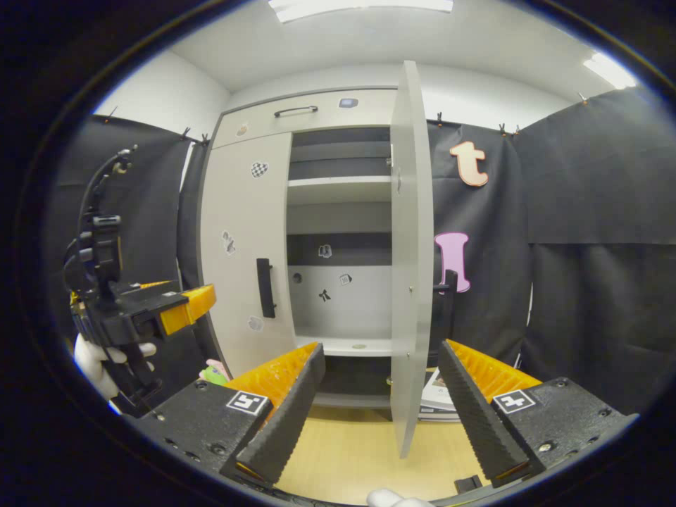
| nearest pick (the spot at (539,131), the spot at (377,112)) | The spot at (377,112) |
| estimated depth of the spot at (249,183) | 49.6 cm |
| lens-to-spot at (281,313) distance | 50.5 cm |
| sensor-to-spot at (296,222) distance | 82.2 cm |
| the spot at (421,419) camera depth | 48.2 cm |
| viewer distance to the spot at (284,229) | 49.2 cm |
